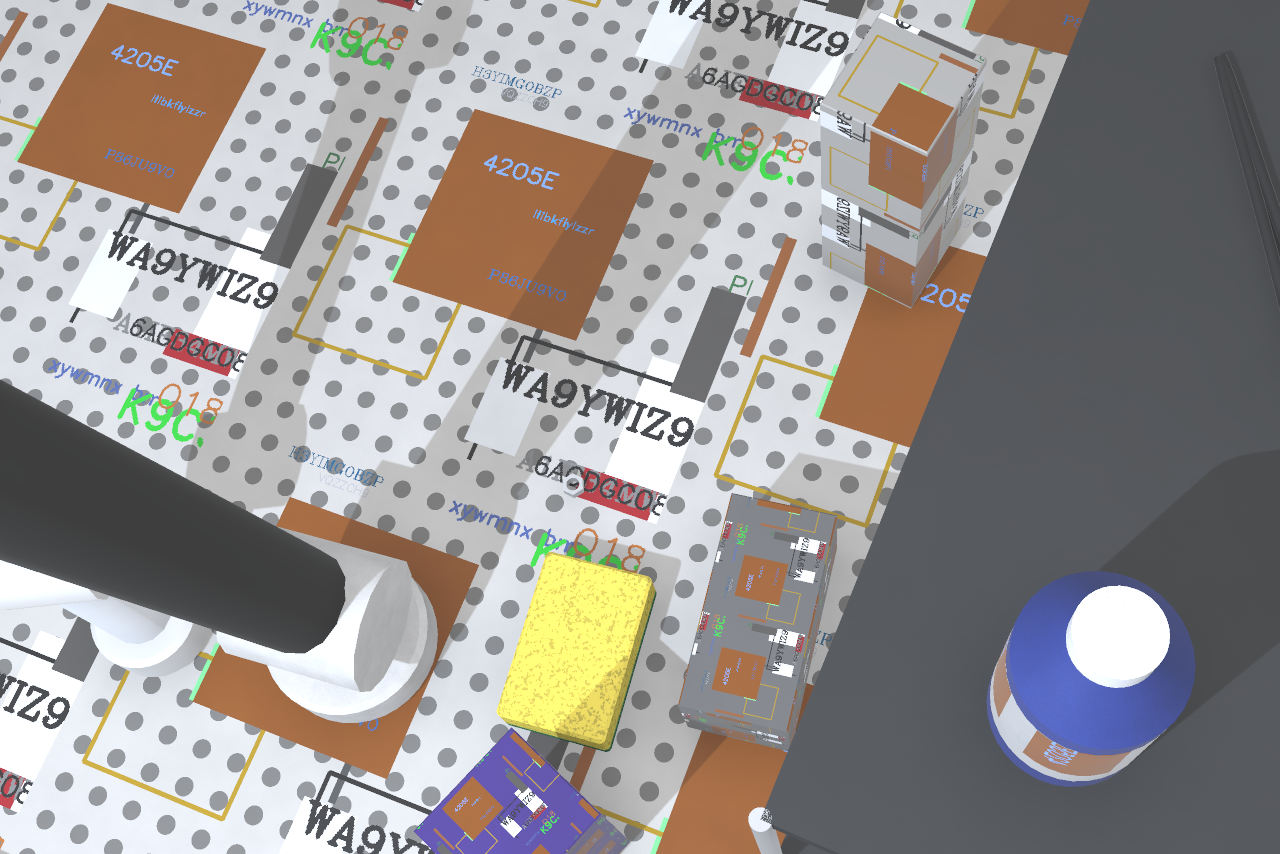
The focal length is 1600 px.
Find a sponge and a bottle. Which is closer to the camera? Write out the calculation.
Sponge: at (577, 651), depth ≈ 96.3 cm
Bottle: at (1089, 678), depth ≈ 50.9 cm
Depths: 50.9 < 96.3
Closer: bottle
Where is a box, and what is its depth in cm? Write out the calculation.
Location: (759, 622)
Edge pixels: (731, 737), (788, 505)
Apparent span = sqrt((788 - 731)^2 + (737 - 505)^2) = 239 px
Physical span ≈ 14.0 cm
Depth = focal length * physical span / apparent span = 1600 * 14.0 / 239 = 93.7 cm
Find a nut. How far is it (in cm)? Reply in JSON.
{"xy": [569, 481], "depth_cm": 103.3}
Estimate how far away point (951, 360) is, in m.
0.673
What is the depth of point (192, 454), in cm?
107.4
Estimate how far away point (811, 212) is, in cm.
108.6
